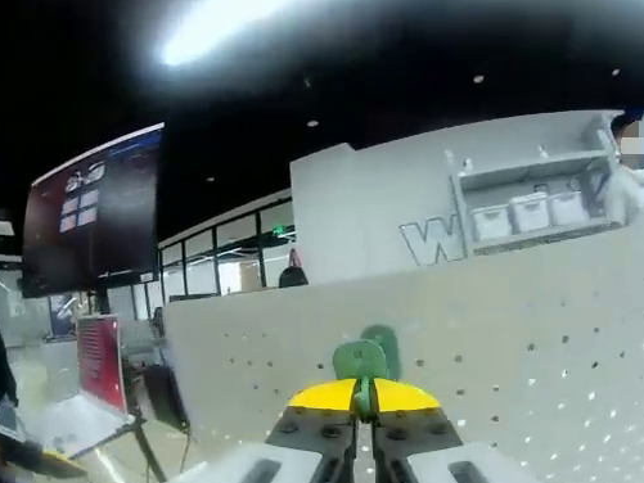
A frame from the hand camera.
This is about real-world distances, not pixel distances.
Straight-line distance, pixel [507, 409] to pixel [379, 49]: 2.33 m.
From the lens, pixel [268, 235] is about 4.11 m away.
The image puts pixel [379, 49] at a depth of 1.74 m.
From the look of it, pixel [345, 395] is 0.08 m from the camera.
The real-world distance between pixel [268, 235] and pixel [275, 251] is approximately 0.28 m.
